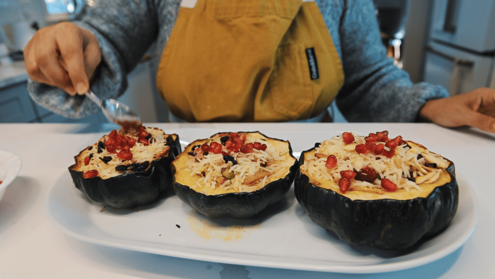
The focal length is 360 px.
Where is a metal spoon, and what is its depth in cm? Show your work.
Pixel: (117, 112)
Edges: (85, 93), (140, 125)
Apparent size = √((140 - 85)² + (125 - 93)²) = 64 px
Physical size ≈ 7.6 cm
Depth = focal length · physical size / apparent size = 360 · 7.6 / 64 = 42.8 cm
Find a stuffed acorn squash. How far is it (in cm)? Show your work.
Pixel: (377, 189)
Edges: (295, 177), (457, 201)
Apparent size = √((457 - 295)² + (201 - 177)²) = 164 px
Physical size ≈ 12.5 cm
Depth = focal length · physical size / apparent size = 360 · 12.5 / 164 = 27.4 cm
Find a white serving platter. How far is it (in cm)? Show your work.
Pixel: (244, 236)
Edges: (48, 215), (461, 245)
Apparent size = √((461 - 48)² + (245 - 215)²) = 414 px
Physical size ≈ 33.8 cm
Depth = focal length · physical size / apparent size = 360 · 33.8 / 414 = 29.4 cm
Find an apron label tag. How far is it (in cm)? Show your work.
Pixel: (312, 63)
Edges: (309, 47), (314, 79)
Apparent size = √((314 - 309)² + (79 - 47)²) = 32 px
Physical size ≈ 4.3 cm
Depth = focal length · physical size / apparent size = 360 · 4.3 / 32 = 48.4 cm
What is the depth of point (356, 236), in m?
0.266
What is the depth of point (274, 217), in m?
0.318
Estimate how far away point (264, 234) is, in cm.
29.9
